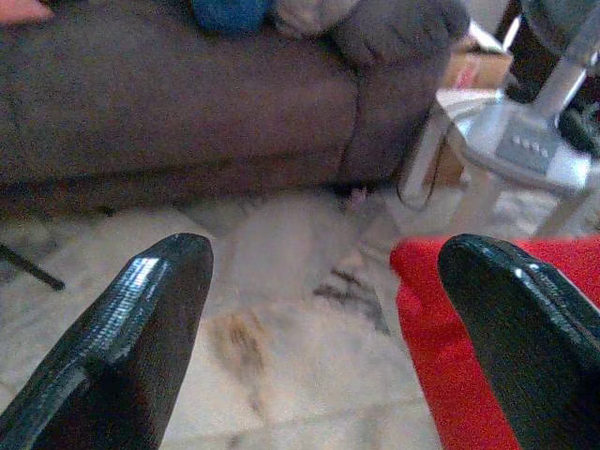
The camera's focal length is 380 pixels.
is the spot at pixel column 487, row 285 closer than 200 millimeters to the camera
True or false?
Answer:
True.
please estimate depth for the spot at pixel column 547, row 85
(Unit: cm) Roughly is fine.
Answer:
It's about 77 centimeters away.
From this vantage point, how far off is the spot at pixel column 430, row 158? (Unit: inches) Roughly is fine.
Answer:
Roughly 42 inches.
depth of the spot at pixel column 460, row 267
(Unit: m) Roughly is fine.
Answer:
It's about 0.09 meters away.
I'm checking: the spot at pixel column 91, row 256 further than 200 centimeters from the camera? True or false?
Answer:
False.
